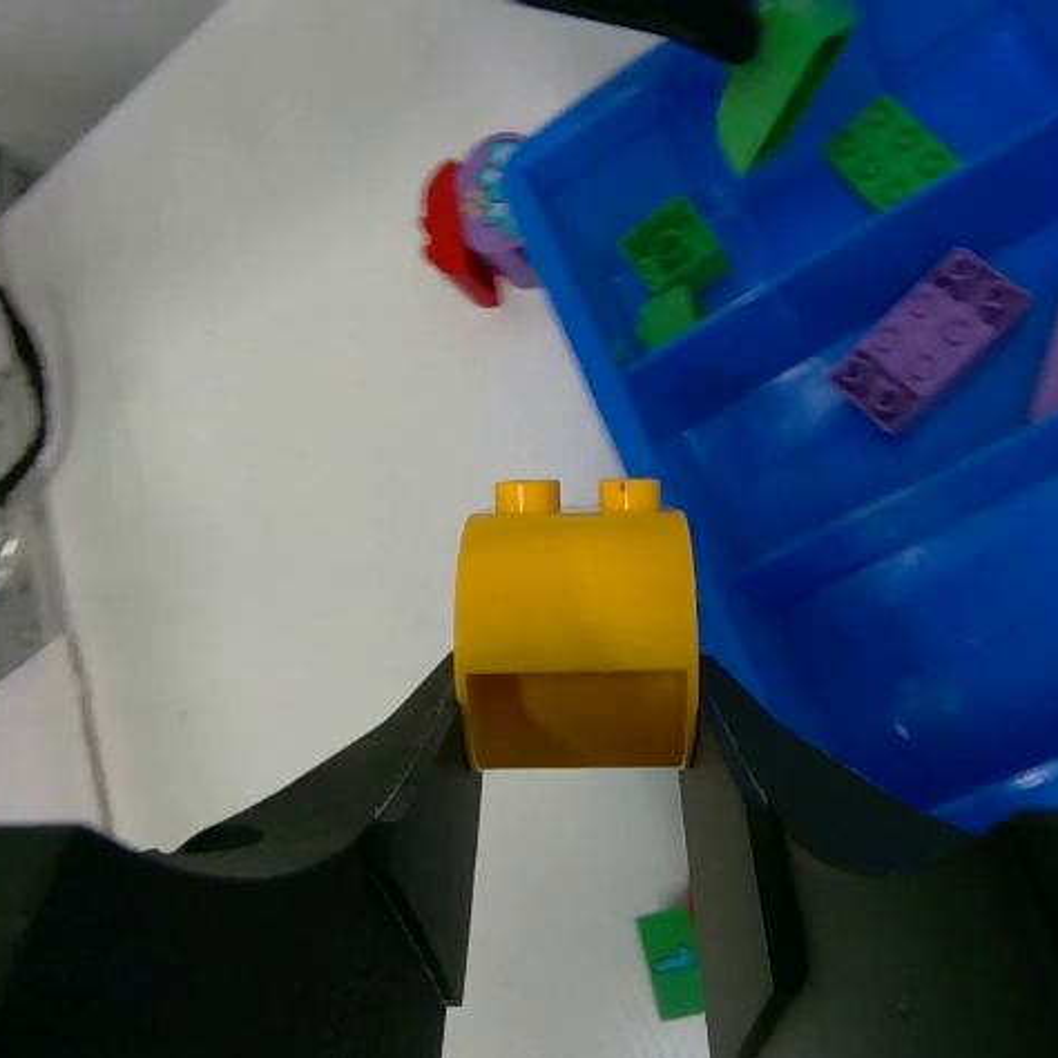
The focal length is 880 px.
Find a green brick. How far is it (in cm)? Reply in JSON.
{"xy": [885, 150], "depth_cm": 32.8}
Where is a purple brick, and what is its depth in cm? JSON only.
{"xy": [965, 306], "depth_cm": 29.3}
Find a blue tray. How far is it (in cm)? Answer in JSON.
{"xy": [1010, 612], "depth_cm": 28.3}
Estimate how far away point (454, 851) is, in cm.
10.6
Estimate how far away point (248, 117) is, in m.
0.524
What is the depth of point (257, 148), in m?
0.512
